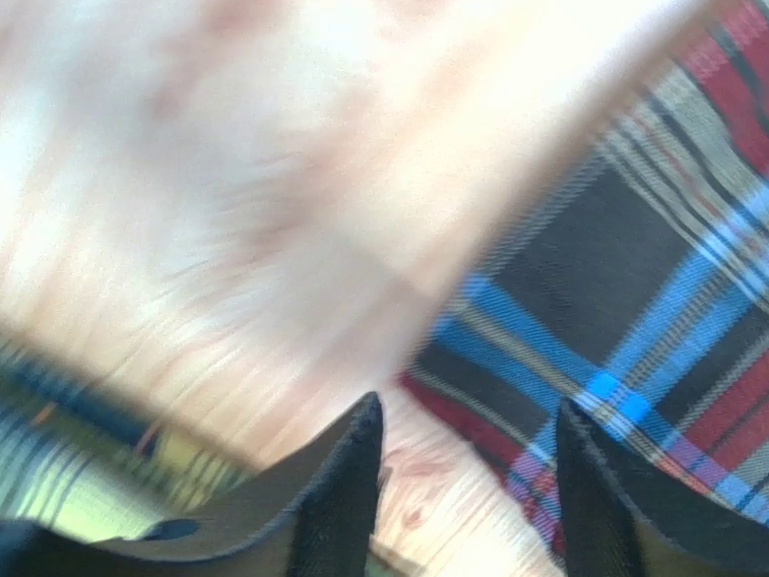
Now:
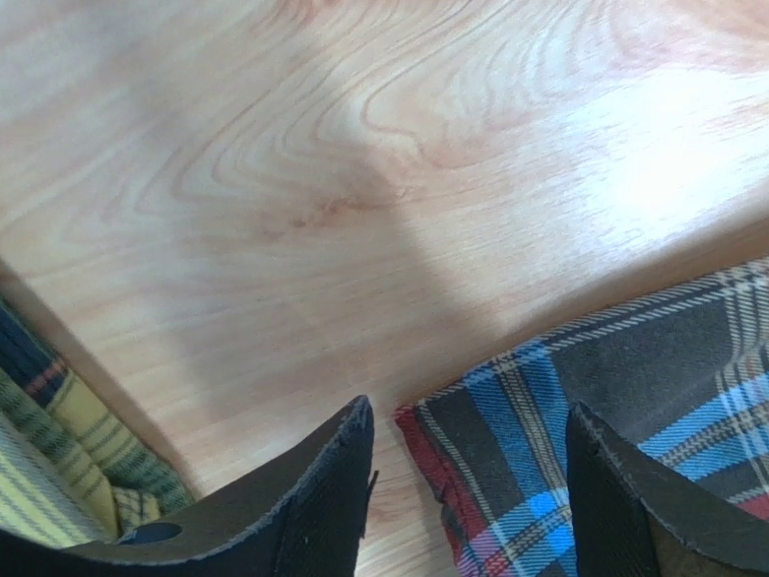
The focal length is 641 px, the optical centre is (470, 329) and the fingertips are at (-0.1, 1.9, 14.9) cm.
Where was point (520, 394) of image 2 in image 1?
[487, 324]
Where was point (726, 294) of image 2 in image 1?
[613, 160]
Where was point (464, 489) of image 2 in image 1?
[485, 423]
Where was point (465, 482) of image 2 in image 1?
[483, 417]
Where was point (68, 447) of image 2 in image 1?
[173, 481]
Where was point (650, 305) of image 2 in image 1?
[553, 201]
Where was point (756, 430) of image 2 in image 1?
[749, 270]
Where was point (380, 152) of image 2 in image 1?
[278, 179]
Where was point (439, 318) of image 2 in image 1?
[392, 287]
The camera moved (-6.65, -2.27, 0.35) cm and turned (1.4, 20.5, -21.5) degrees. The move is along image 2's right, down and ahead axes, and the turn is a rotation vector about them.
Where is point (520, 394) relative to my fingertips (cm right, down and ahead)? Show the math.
Match in image 1: (487, 324)
Lens distortion: small
With the camera's turn undone = (487, 324) rotated by (-1.4, -20.5, 21.5) degrees = (253, 302)
Shift in x = 253 − 520 = -267 px
Pixels from centre = 253 − 470 = -217 px
Depth = (focal length × move right − pixels from centre × move ahead) / shift = (641 × (-6.65) − (-217) × 0.35) / (-267) = (-4262.65 − (-75.95)) / (-267) = -4186.7 / (-267) = 15.7 cm
Right of the camera = (x − centre x) × depth / focal length = (520 − 470) × 15.7 / 641 = 1.2 cm
Down from the camera = (y − centre y) × depth / focal length = (394 − 329) × 15.7 / 641 = 1.6 cm
From the fingertips = (right, down, depth) − fingertips = (1.2, 1.6, 15.7) − (-0.1, 1.9, 14.9) = (1.3, -0.3, 0.8) cm
Between the fingers? maybe
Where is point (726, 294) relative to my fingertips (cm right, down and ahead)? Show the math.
Match in image 1: (613, 160)
Lens distortion: small
With the camera's turn undone = (613, 160) rotated by (-1.4, -20.5, 21.5) degrees = (433, 201)
Shift in x = 433 − 726 = -293 px
Pixels from centre = 433 − 470 = -37 px
Depth = (focal length × move right − pixels from centre × move ahead) / shift = (641 × (-6.65) − (-37) × 0.35) / (-293) = (-4262.65 − (-12.95)) / (-293) = -4249.7 / (-293) = 14.5 cm
Right of the camera = (x − centre x) × depth / focal length = (726 − 470) × 14.5 / 641 = 5.8 cm
Down from the camera = (y − centre y) × depth / focal length = (294 − 329) × 14.5 / 641 = -0.8 cm
From the fingertips = (right, down, depth) − fingertips = (5.8, -0.8, 14.5) − (-0.1, 1.9, 14.9) = (5.9, -2.7, -0.4) cm
Between the fingers? no
